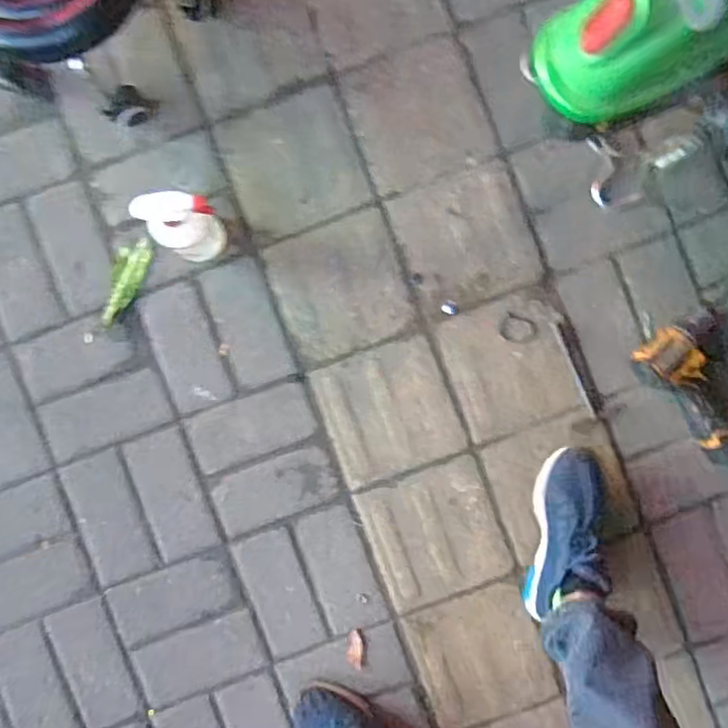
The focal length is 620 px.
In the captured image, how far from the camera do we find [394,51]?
93.7cm

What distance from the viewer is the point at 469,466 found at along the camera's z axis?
0.936m

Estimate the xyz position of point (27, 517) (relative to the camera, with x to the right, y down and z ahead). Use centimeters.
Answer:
(-50.8, 23.1, 93.8)

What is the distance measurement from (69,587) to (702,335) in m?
1.009

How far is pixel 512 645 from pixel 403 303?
0.539 meters

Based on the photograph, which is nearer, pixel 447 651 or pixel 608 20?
pixel 608 20

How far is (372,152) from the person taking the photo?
0.936 meters

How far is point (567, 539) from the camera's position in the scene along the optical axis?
843mm

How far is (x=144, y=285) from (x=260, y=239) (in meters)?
0.190

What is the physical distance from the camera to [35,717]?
3.075ft

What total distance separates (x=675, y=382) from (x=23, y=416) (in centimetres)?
96.7

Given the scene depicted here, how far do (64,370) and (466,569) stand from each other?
676 mm

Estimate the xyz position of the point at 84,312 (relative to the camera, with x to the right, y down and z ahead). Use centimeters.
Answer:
(-42.3, -7.7, 94.1)

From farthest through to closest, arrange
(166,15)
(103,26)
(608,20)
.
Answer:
(166,15), (103,26), (608,20)

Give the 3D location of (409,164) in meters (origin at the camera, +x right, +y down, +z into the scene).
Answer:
(0.068, -0.300, 0.935)

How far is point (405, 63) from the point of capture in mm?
937

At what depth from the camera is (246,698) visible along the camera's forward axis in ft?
3.092

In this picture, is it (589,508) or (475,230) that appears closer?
(589,508)

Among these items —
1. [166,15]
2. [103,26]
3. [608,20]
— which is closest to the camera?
[608,20]

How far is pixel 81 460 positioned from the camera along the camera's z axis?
946 millimetres

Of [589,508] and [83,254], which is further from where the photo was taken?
[83,254]

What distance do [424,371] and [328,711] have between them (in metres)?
0.516

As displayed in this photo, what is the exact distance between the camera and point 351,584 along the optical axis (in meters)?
0.939
